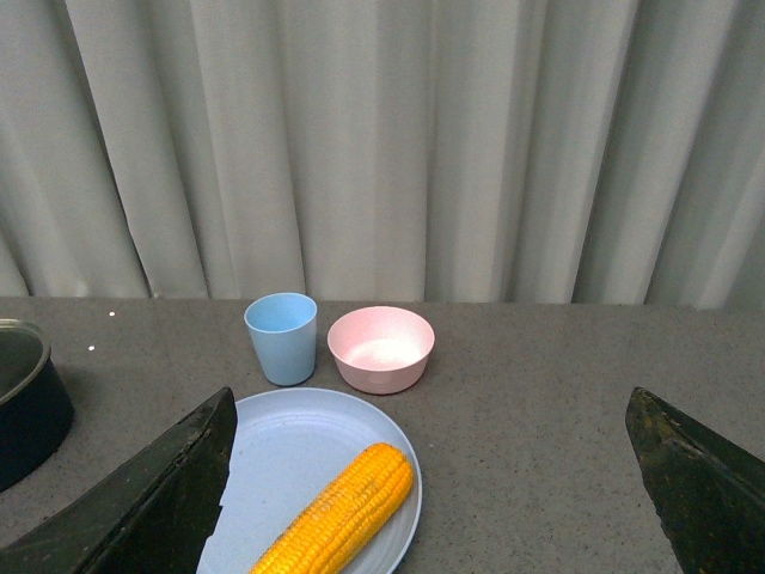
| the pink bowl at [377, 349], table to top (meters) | 0.041 |
